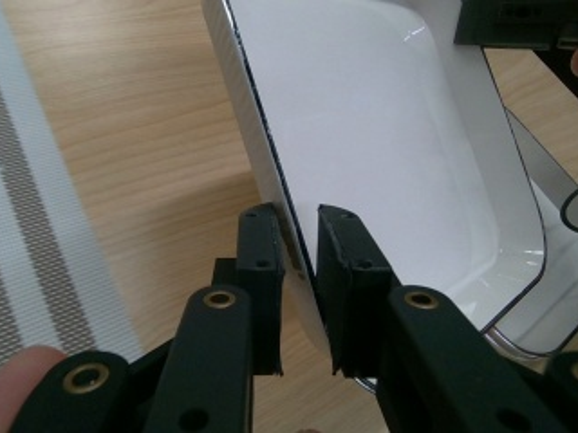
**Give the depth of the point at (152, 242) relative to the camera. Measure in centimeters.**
Around 18 centimeters.

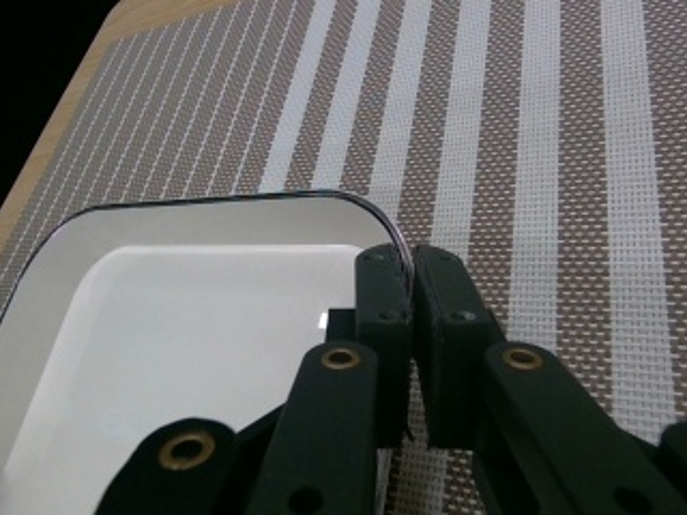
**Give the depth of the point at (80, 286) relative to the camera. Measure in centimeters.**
Around 19 centimeters.

